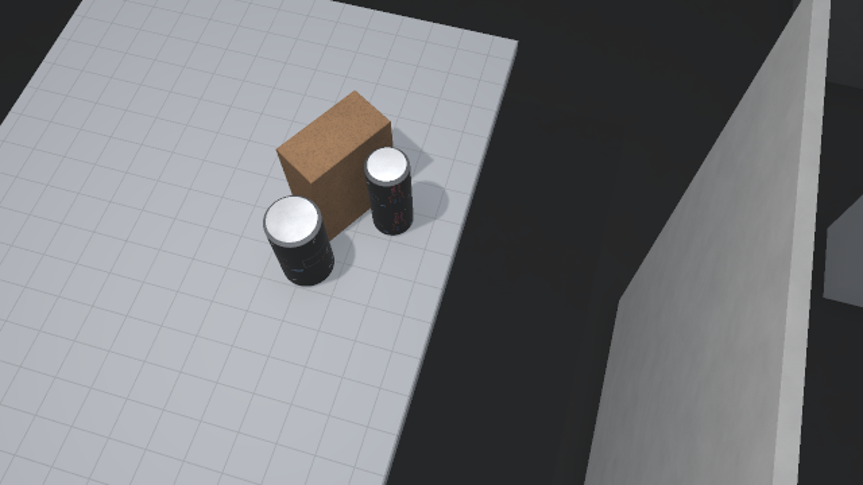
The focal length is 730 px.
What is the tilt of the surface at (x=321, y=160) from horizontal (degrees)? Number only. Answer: 0
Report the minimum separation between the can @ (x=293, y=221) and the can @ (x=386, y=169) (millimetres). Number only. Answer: 64
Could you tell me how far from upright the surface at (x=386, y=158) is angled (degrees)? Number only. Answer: 90
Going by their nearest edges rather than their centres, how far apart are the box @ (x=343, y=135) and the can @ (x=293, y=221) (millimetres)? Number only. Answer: 5
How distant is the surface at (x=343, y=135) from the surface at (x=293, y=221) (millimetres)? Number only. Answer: 114
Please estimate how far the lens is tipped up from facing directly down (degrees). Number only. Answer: 26
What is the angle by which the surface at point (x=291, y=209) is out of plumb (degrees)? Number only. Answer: 90
